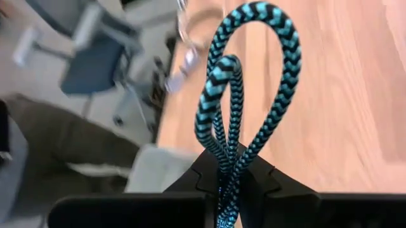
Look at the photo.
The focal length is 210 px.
Guess how far the surface at (247, 180) is from the lens. I need it in cm. Digits only.

7.3

What's the camera's distance to the surface at (185, 38) in cm? Digits only.

50.8

Tell me the distance between the surface at (225, 99) and the surface at (185, 38). I need it in cm. Digits only.

21.0

